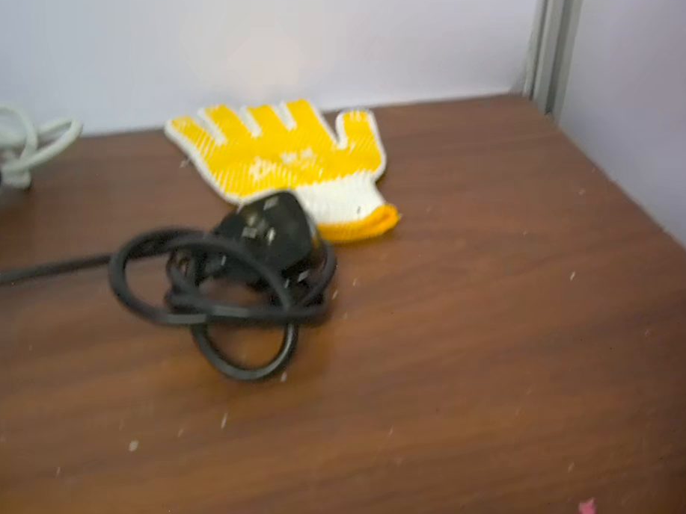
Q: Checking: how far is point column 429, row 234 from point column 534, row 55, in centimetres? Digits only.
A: 25.3
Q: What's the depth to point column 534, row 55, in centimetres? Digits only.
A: 47.2
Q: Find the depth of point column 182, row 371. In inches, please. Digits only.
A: 9.9
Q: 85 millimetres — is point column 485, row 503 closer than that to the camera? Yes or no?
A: no
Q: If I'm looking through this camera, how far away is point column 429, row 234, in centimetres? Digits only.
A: 32.7
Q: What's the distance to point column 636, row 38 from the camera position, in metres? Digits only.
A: 0.368
